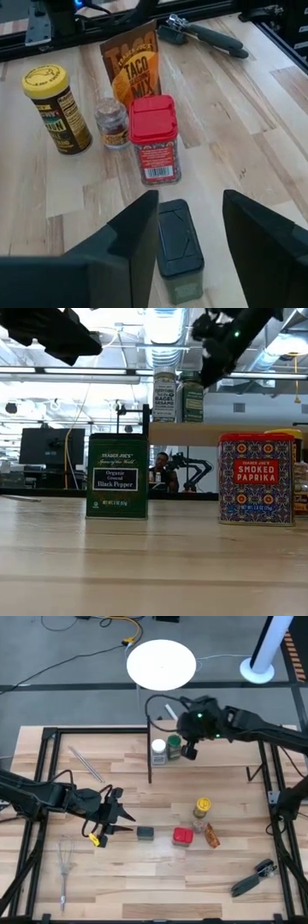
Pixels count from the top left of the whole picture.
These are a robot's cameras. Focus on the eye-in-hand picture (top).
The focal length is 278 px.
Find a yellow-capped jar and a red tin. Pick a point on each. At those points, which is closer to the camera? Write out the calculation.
Yellow-capped jar: at (57, 109), depth ≈ 30.9 cm
Red tin: at (153, 140), depth ≈ 26.7 cm
Compare the depths: 26.7 < 30.9
Answer: red tin
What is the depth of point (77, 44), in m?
0.55
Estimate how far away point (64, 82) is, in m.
0.30
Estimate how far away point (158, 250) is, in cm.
19.3
